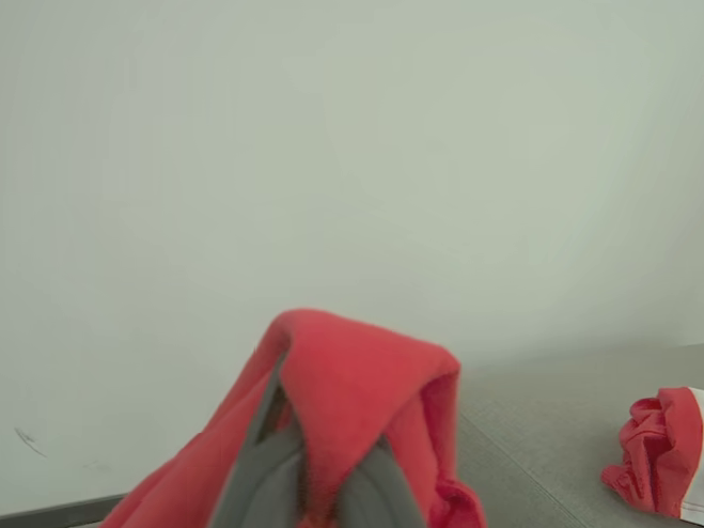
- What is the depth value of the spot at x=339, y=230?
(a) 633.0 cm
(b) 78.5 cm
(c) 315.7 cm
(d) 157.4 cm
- b
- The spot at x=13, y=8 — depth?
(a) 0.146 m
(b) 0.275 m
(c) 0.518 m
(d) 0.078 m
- c
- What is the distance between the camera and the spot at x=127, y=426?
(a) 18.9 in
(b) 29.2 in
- b
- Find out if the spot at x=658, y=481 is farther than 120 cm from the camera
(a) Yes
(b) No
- b
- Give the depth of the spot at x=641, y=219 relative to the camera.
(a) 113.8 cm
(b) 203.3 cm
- a
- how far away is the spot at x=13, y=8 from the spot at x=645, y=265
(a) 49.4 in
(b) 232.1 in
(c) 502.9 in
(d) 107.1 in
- a
